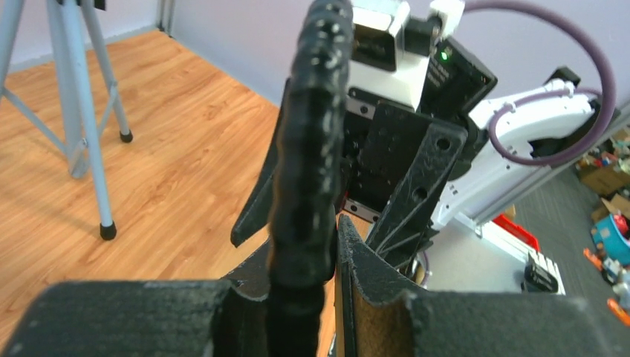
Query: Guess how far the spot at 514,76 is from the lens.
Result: 65.9 centimeters
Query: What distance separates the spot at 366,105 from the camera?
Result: 22.1 centimeters
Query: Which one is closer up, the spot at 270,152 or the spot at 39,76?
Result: the spot at 270,152
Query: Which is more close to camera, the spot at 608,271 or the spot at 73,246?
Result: the spot at 73,246
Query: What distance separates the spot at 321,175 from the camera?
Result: 7.3 centimeters
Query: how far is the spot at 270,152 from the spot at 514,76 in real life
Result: 64.7 centimeters
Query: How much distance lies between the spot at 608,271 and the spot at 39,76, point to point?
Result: 392.8 centimeters
